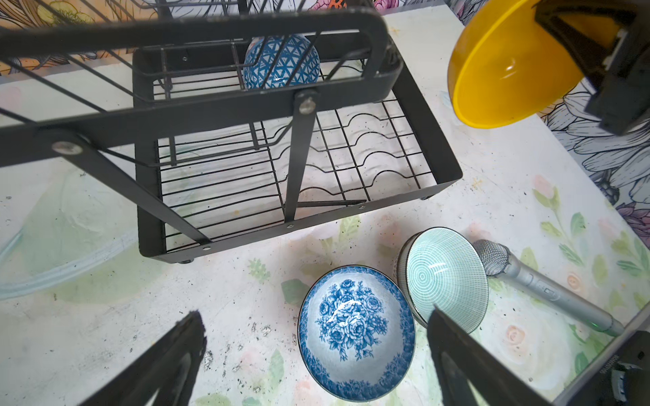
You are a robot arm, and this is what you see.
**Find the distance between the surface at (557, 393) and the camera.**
around 31 cm

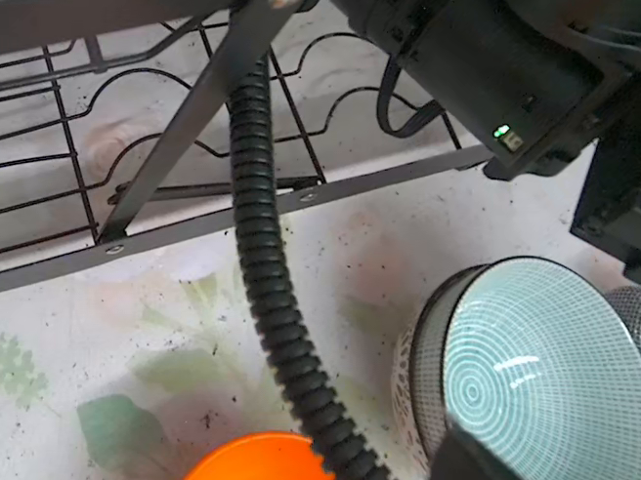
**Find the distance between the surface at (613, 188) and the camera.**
around 23 cm

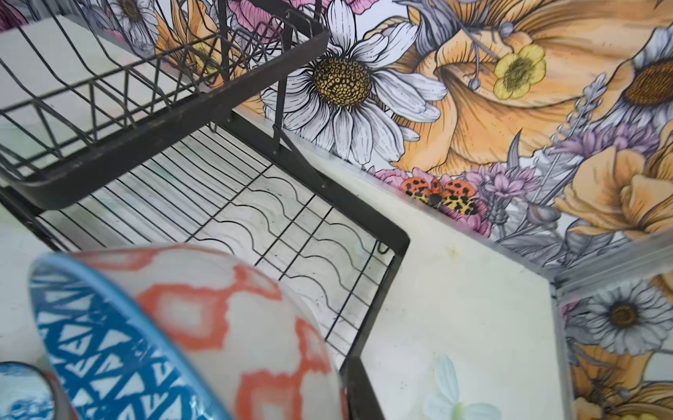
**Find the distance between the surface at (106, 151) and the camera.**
around 13 cm

